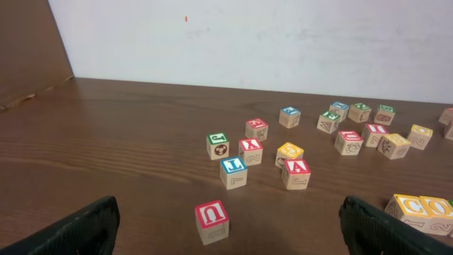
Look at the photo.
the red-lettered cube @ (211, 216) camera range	24.5cm
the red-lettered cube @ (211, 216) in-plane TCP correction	1.7cm left, 12.1cm down
